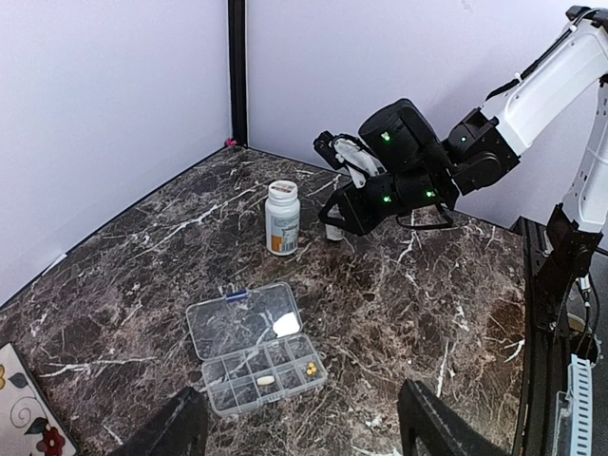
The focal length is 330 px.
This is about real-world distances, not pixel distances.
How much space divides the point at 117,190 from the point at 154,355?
1.193ft

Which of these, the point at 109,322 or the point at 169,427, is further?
the point at 109,322

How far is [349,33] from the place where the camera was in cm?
58.3

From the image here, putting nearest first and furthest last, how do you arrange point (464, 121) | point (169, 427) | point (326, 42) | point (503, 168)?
point (169, 427) < point (503, 168) < point (464, 121) < point (326, 42)

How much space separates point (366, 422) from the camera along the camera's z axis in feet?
0.970

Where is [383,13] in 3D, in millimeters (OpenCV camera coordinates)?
(170, -420, 525)

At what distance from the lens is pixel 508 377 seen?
12.68 inches

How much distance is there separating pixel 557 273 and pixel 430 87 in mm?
409

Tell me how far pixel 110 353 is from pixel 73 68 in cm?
43.6

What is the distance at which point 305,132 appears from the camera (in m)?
0.772

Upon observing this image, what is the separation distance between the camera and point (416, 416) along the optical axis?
7.7cm

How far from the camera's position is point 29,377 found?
0.274 meters

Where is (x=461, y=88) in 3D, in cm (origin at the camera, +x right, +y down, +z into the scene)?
(31.5, -26.8, 52.9)

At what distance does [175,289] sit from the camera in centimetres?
43.0

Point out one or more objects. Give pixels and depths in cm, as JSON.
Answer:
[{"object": "white oblong pill", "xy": [267, 381], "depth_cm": 31.9}, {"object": "worktop", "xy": [446, 314], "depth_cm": 40.7}, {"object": "pill-organiser box", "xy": [256, 353], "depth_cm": 34.3}]

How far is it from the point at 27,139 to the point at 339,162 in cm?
47.7

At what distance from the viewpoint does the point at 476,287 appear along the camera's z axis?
1.455 feet

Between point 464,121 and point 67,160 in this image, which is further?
point 67,160
